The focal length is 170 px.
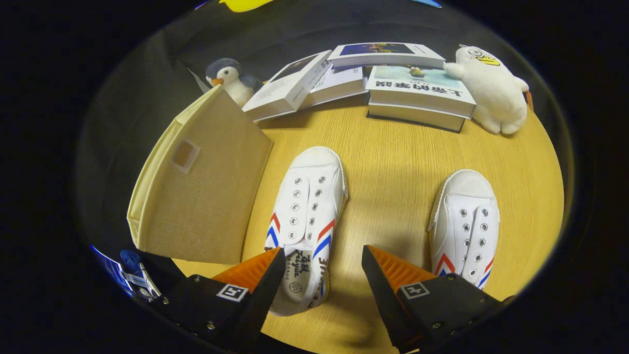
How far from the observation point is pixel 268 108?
27.7 cm

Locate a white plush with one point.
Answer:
[492,90]

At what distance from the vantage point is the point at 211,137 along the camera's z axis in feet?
0.637

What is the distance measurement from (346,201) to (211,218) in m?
0.189

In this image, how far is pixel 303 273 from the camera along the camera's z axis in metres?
0.139

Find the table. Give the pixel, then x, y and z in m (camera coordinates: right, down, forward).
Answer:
(392, 165), at (0.109, -0.020, 0.221)

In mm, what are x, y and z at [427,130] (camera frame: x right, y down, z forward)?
(179, -89, 221)

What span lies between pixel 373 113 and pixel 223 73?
1.224 feet

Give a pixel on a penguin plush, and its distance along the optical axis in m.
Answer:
[231,80], 0.336 m

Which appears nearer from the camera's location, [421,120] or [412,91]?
[412,91]

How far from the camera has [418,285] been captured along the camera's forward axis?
0.059m

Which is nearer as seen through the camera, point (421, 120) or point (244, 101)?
point (421, 120)

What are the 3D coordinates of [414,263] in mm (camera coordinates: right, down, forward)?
(118, 119, 152)

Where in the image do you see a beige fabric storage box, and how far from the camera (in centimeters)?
(205, 197), 18.8 centimeters

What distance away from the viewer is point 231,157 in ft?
0.761

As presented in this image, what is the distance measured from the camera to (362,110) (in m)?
0.290

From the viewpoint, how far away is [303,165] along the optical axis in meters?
0.216

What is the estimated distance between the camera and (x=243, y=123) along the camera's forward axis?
251 mm

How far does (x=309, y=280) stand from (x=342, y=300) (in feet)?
0.306

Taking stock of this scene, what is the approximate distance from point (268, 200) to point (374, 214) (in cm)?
17.3

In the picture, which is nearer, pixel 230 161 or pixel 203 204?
pixel 203 204
